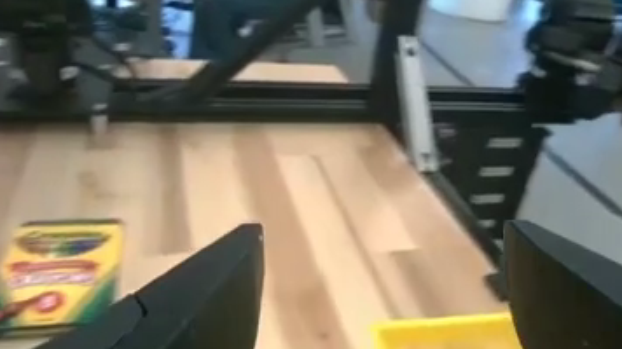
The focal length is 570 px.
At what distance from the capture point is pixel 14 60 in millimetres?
541

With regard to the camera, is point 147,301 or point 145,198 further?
point 145,198

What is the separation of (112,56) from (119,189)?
0.201 m

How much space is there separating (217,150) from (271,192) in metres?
0.087

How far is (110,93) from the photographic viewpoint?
596 millimetres

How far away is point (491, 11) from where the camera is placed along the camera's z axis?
4.018 metres

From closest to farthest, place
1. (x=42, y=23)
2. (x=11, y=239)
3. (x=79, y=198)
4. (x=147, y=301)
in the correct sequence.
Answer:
(x=147, y=301) → (x=11, y=239) → (x=79, y=198) → (x=42, y=23)

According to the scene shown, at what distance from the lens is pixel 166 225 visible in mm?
450

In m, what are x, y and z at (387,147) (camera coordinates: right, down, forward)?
(0.084, -0.030, 0.615)

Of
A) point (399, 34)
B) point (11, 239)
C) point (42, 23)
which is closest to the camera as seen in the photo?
point (11, 239)

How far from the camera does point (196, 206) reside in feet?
1.569

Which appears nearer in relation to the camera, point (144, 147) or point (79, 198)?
point (79, 198)

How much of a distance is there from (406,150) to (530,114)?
207mm

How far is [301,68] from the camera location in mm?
778

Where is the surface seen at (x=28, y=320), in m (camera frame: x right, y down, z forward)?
(-0.164, 0.085, 0.341)

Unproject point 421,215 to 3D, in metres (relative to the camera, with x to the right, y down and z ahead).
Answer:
(0.100, 0.036, 0.507)

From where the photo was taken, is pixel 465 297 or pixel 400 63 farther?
pixel 400 63

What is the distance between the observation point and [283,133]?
2.016 ft

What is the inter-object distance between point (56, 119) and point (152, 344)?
563 mm

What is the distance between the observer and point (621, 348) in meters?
0.069

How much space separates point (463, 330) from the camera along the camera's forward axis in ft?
1.033

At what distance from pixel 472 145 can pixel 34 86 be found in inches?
19.62

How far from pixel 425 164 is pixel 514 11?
4.190 meters
